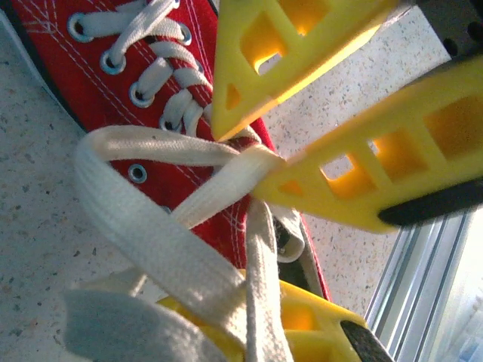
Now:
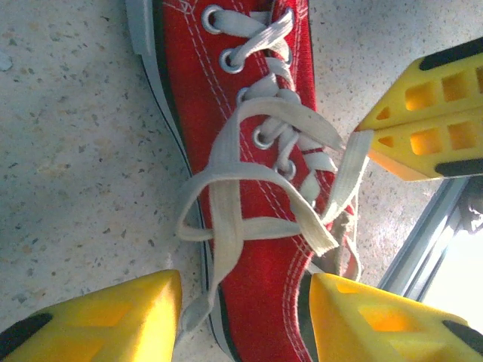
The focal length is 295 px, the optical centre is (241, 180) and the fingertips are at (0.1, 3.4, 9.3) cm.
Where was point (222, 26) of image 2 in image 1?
[91, 32]
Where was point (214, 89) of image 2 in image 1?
[107, 95]
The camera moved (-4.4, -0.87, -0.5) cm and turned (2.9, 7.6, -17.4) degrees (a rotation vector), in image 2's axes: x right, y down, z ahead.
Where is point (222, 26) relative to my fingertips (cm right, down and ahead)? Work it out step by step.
Same point in image 1: (91, 32)
Lens distortion: small
Without the rotation = (91, 32) rotated by (-2.9, -7.6, 17.4) degrees = (97, -4)
Parallax in x = 97 - 222 = -125 px
Pixels from centre = 97 - 241 = -144 px
Depth = (focal length * move right - pixels from centre * move ahead) / parallax = (295 * (-4.4) - (-144) * (-0.5)) / (-125) = (-1298 - 72) / (-125) = -1370 / (-125) = 11.0 cm
Right of the camera = (x - centre x) * depth / focal length = (222 - 241) * 11.0 / 295 = -0.7 cm
Down from the camera = (y - centre y) * depth / focal length = (26 - 180) * 11.0 / 295 = -5.7 cm
Offset = (right, down, depth) - fingertips = (-0.7, -5.7, 11.0) - (0.1, 3.4, 9.3) = (-0.8, -9.1, 1.7) cm
Would the fingertips close on that exact spot? no
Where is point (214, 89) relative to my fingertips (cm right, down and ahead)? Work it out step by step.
Same point in image 1: (107, 95)
Lens distortion: small
Without the rotation = (107, 95) rotated by (-2.9, -7.6, 17.4) degrees = (92, 62)
Parallax in x = 92 - 214 = -122 px
Pixels from centre = 92 - 241 = -149 px
Depth = (focal length * move right - pixels from centre * move ahead) / parallax = (295 * (-4.4) - (-149) * (-0.5)) / (-122) = (-1298 - 74.5) / (-122) = -1372.5 / (-122) = 11.2 cm
Right of the camera = (x - centre x) * depth / focal length = (214 - 241) * 11.2 / 295 = -1.0 cm
Down from the camera = (y - centre y) * depth / focal length = (89 - 180) * 11.2 / 295 = -3.5 cm
Offset = (right, down, depth) - fingertips = (-1.0, -3.5, 11.2) - (0.1, 3.4, 9.3) = (-1.1, -6.9, 1.9) cm
Would the fingertips close on that exact spot? no
